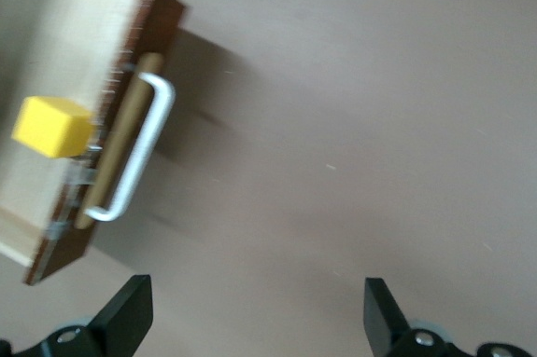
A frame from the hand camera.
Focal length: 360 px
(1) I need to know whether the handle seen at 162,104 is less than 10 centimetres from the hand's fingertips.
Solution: No
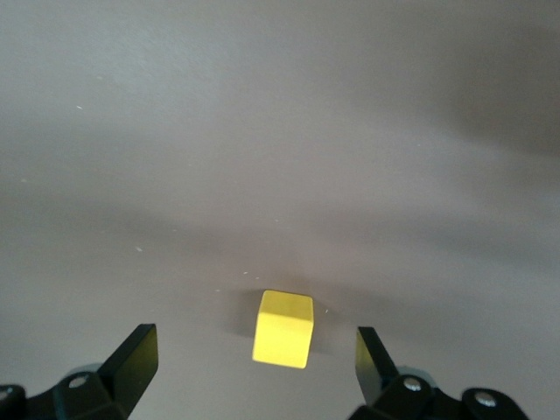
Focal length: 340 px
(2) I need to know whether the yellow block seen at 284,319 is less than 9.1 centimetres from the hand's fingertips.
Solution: No
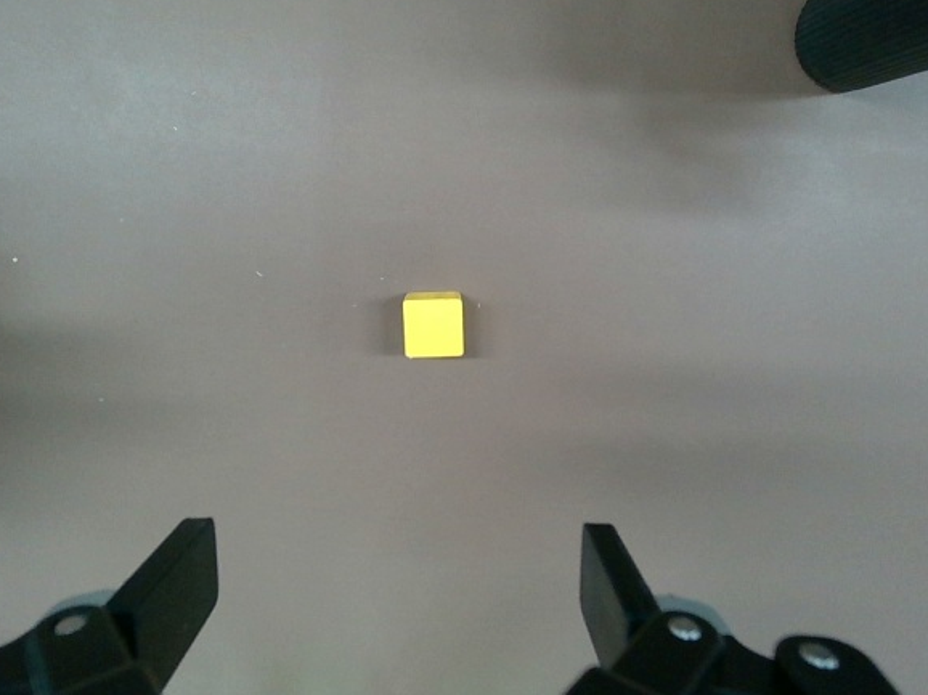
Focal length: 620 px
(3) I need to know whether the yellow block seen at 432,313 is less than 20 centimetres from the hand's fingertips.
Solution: No
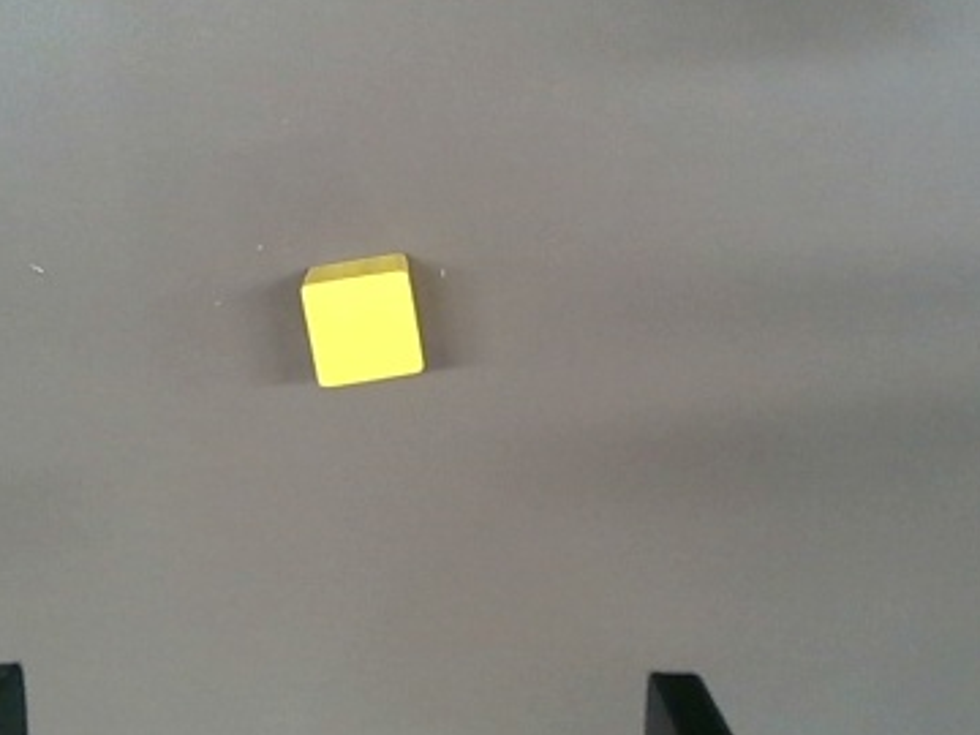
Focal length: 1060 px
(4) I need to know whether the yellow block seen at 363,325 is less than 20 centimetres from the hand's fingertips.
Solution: No
